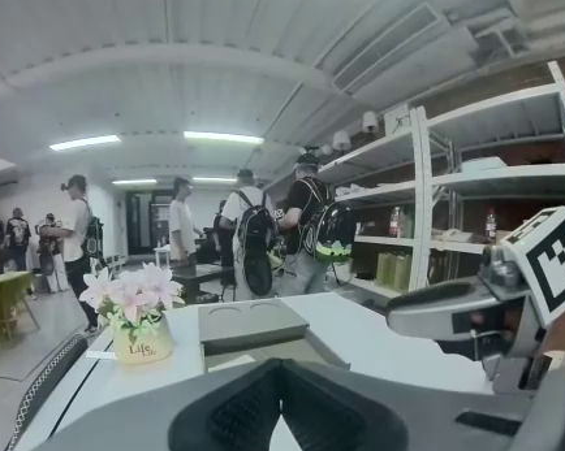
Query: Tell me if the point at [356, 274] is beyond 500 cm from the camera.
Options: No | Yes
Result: No
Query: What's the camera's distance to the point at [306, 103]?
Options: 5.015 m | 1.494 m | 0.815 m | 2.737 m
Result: 2.737 m
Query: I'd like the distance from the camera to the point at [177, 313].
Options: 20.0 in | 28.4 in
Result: 20.0 in
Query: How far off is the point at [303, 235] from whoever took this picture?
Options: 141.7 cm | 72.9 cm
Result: 141.7 cm
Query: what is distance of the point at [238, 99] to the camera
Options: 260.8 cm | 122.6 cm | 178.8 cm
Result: 260.8 cm
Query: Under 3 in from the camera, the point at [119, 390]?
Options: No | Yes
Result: No
